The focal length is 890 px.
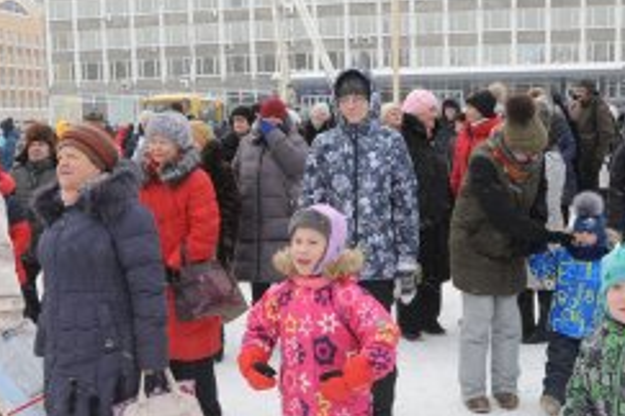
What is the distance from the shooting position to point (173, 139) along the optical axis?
4712mm

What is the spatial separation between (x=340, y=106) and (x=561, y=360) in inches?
78.7

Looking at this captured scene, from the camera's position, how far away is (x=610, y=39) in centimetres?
6288

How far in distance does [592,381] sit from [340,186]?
8.58 ft

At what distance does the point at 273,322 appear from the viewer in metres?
3.52

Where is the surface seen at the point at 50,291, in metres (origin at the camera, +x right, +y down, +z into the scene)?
(-1.12, 0.36, 3.76)

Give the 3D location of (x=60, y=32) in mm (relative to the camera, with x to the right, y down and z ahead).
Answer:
(-19841, -13798, 70070)

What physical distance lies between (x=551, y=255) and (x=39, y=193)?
3266 millimetres

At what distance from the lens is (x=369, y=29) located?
65831mm

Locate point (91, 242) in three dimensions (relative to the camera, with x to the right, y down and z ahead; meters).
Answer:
(-0.92, 0.14, 3.66)

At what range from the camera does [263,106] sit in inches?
273

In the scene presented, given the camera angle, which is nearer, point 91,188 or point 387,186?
point 91,188

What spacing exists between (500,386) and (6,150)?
11.2 metres

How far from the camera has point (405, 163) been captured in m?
5.34

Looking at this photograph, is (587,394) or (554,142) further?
(554,142)

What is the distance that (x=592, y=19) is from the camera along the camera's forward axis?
62.9 m

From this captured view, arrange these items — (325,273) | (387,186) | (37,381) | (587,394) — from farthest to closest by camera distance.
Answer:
1. (387,186)
2. (37,381)
3. (325,273)
4. (587,394)

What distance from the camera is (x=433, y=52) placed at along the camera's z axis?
6532 cm

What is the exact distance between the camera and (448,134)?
8893mm

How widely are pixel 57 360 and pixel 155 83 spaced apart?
221 ft

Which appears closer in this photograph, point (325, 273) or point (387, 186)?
point (325, 273)

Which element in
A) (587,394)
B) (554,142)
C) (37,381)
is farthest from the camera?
(554,142)

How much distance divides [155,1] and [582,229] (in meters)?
66.6
